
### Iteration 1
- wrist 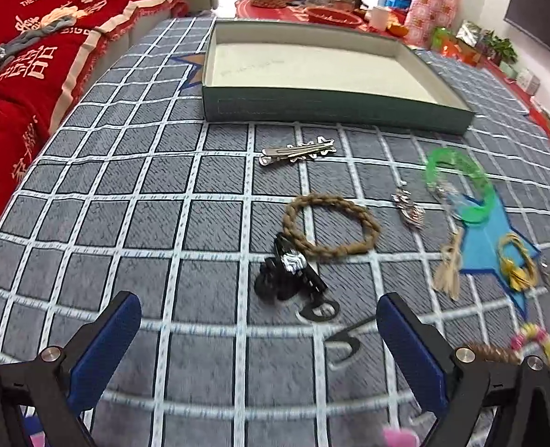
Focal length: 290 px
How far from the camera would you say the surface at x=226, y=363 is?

0.126 m


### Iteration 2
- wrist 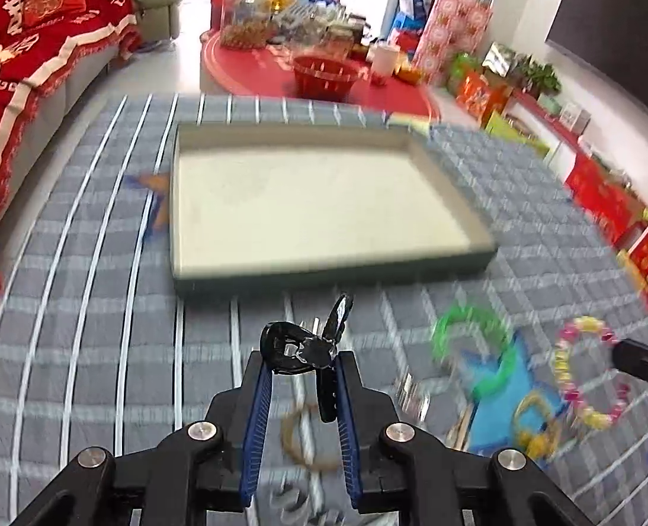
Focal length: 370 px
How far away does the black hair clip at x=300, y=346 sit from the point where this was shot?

0.123 m

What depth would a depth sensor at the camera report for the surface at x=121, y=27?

1.450 m

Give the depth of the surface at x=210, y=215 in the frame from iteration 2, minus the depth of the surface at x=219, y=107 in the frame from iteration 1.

0.095 m

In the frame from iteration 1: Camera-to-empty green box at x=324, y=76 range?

0.294 m

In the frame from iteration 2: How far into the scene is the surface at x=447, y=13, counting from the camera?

2.024 m

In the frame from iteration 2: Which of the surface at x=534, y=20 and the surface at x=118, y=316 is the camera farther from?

the surface at x=534, y=20

